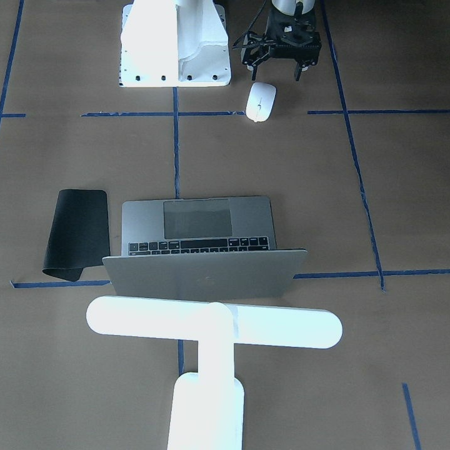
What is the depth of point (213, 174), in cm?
93.3
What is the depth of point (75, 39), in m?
1.074
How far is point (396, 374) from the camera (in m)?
0.780
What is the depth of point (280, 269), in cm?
68.9
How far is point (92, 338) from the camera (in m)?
0.777
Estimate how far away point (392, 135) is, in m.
1.006
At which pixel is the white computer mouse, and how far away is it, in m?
(262, 96), 1.001 m
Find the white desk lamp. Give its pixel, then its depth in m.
(207, 407), 0.421 m
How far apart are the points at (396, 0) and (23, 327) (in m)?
1.245
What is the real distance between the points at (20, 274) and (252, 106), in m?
0.612
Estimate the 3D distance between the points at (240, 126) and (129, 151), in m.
0.259
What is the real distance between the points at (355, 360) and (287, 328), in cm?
39.3
